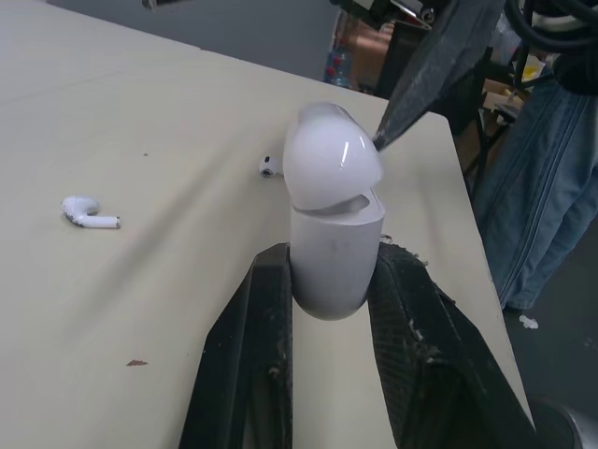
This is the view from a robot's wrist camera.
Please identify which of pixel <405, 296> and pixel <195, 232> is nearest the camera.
Pixel <405, 296>
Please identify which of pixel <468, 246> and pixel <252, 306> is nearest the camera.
Pixel <252, 306>
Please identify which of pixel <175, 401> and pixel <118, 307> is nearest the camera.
Pixel <175, 401>
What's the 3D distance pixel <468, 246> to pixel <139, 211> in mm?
221 millimeters
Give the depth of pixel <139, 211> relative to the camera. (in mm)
217 millimeters
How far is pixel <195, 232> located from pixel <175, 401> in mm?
102 millimeters
